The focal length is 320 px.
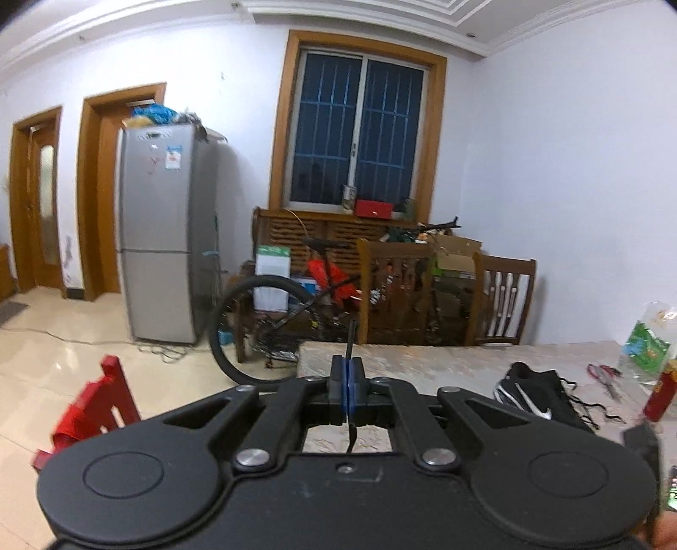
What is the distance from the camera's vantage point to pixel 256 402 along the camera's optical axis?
0.279 feet

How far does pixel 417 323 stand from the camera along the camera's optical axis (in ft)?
5.59

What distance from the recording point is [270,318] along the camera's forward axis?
1827mm

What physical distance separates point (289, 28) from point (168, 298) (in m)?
2.20

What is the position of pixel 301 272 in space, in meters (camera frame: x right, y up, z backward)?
(-0.328, 0.123, -2.267)

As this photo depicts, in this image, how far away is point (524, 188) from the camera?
167.4cm

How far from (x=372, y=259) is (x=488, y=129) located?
5.216 feet

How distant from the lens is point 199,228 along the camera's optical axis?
1.86 meters

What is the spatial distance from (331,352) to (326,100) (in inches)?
87.70

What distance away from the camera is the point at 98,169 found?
2.07 metres

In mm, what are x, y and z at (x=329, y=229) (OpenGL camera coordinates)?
(-127, 458, -2380)

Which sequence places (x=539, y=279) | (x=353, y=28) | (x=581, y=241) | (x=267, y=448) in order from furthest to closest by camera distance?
1. (x=353, y=28)
2. (x=539, y=279)
3. (x=581, y=241)
4. (x=267, y=448)

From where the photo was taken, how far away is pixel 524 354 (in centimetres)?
89.4

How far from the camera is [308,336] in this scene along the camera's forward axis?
180.5 centimetres

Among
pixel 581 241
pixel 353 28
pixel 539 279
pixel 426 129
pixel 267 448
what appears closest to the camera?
pixel 267 448

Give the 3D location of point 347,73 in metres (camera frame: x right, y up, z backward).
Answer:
(0.008, 1.780, -2.168)

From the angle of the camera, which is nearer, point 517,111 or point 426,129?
point 517,111

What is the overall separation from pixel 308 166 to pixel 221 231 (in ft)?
2.87

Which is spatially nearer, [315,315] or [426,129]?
[315,315]

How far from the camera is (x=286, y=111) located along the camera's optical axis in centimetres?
208.1

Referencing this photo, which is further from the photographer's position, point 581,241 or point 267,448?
point 581,241

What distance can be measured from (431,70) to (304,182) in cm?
149.5

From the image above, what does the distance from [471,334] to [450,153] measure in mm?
1639
